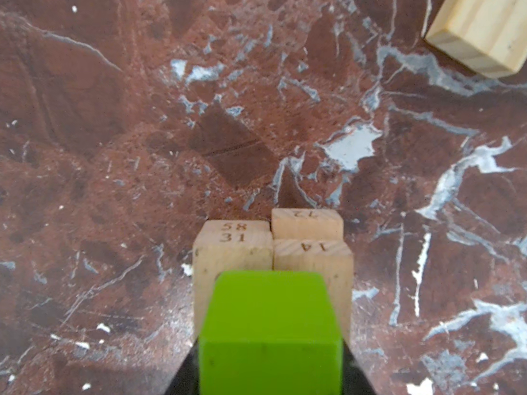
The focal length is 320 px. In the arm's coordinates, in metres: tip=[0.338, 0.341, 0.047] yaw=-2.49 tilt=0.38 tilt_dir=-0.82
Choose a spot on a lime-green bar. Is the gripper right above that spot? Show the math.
Lime-green bar: at (270, 345)
Spot straight below the gripper: (261, 347)
Offset right in the image ≈ 0.003 m
Offset up in the image ≈ 0.017 m
Image right, in the arm's axes = (cos(yaw), sin(yaw)) = (cos(-2.49), sin(-2.49)) = (-0.795, -0.606)
Image up, in the arm's axes = (-sin(yaw), cos(yaw)) = (0.606, -0.795)
Move = offset right · image right + offset up · image up = 0.003 · (-0.795, -0.606) + 0.017 · (0.606, -0.795) = (0.008, -0.015) m
Goal = tip + move = (0.338, 0.341) + (0.008, -0.015) = (0.346, 0.326) m
Distance to move = √(0.008² + (-0.015)²) = 0.017 m
Lined up (within 0.02 m)? 0.017 < 0.02, so yes
